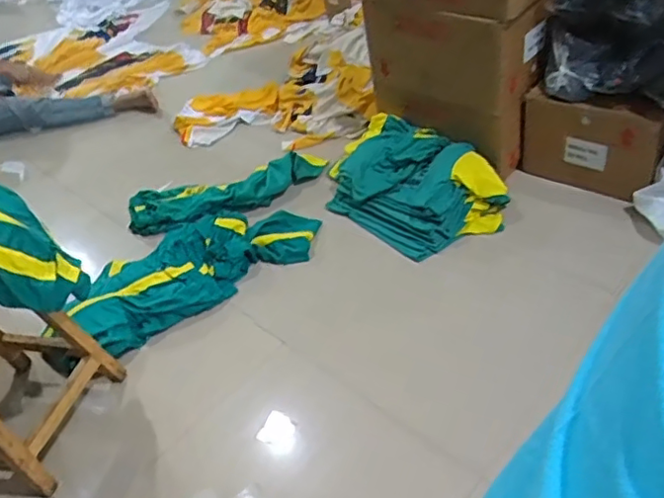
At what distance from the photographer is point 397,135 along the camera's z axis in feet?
5.89

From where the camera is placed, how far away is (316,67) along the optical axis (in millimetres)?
2198

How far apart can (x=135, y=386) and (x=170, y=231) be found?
51.1 centimetres

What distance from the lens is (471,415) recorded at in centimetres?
138.7

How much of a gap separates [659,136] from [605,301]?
474 mm

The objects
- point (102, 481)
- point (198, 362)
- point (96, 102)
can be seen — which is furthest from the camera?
point (96, 102)

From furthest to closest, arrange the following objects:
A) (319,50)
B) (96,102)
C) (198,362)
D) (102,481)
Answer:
(96,102) > (319,50) > (198,362) > (102,481)

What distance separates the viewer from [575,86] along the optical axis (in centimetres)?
157.5

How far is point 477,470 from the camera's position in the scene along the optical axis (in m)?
1.18

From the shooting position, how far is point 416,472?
47.51 inches

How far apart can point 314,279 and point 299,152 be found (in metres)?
0.59

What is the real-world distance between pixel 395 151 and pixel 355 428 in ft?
2.82

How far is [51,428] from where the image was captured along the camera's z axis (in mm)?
1316

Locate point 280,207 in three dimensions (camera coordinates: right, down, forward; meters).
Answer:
(-0.161, -0.132, 1.879)

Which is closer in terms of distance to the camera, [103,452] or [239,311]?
[103,452]

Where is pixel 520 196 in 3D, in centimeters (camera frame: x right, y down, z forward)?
(55.8, -15.7, 173.1)

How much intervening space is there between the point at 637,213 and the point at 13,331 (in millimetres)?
1678

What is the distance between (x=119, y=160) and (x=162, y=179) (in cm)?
15.5

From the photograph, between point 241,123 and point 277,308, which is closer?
point 277,308

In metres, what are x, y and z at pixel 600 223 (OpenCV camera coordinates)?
(0.768, -0.072, 1.657)

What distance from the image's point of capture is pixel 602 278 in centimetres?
154.0

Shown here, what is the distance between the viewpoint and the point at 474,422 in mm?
1377

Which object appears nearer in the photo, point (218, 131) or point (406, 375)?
point (406, 375)
